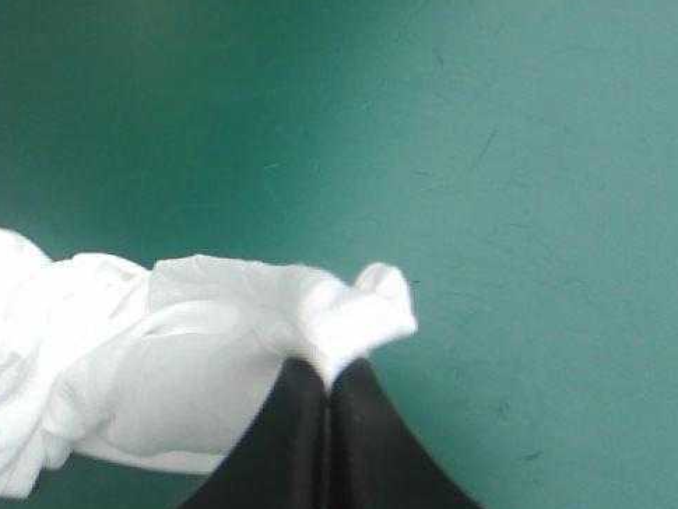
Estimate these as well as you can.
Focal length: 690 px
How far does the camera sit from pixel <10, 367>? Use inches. 11.7 inches
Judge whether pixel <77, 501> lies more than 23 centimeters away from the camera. yes
